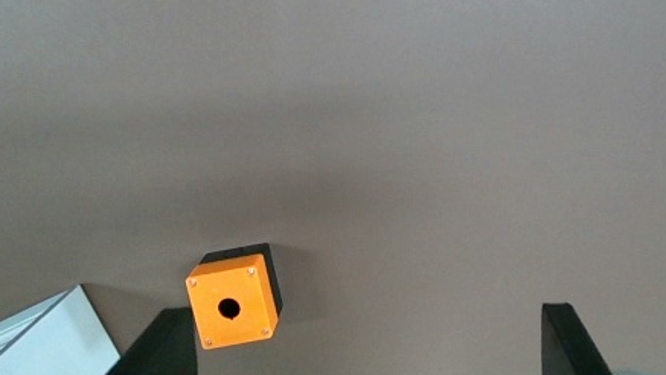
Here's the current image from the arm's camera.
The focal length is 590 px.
### I'd like the distance from the camera to the tiny orange-capped push button. In mm, please. Leave out the unit.
586

### Is the tiny orange-capped push button small enough across to fit a 71 mm opening? Answer yes or no.
No.

